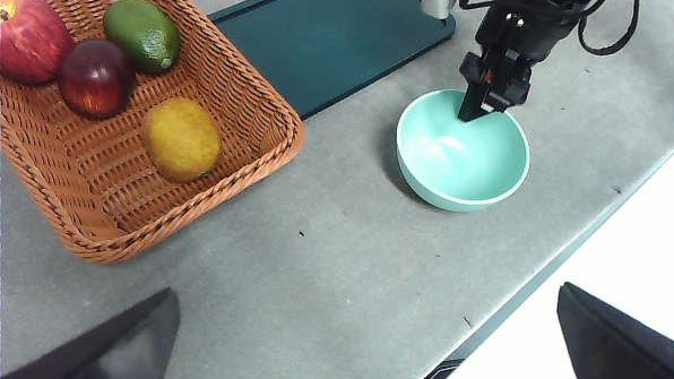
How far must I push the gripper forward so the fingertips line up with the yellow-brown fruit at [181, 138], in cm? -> Roughly 29.1 cm ahead of the tips.
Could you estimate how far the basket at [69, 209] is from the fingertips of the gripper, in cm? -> roughly 32.9 cm
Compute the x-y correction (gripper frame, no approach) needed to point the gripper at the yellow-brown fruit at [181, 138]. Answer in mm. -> To line the gripper up with the yellow-brown fruit at [181, 138] in its own frame, it should move 152 mm left and 45 mm down.
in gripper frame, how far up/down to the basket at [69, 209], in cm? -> The up/down offset of the basket at [69, 209] from the tool axis, in the end effector's frame, is 8.2 cm down.
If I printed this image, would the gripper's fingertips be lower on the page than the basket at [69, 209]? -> Yes.
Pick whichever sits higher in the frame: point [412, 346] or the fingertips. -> In the frame, the fingertips appear higher than point [412, 346].
